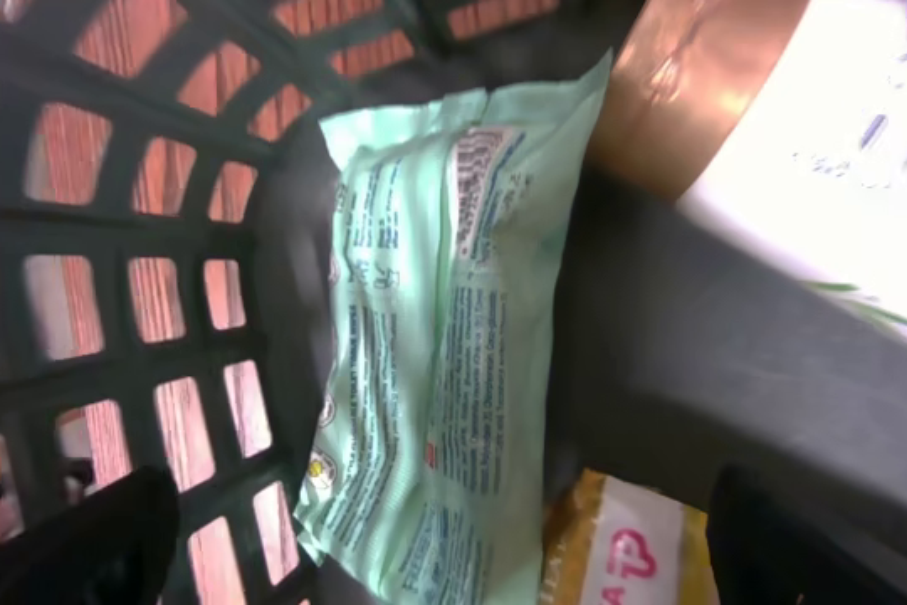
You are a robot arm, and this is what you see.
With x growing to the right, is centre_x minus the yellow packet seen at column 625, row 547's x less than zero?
yes
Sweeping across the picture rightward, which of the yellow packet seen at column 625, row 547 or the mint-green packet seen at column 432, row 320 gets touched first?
the mint-green packet
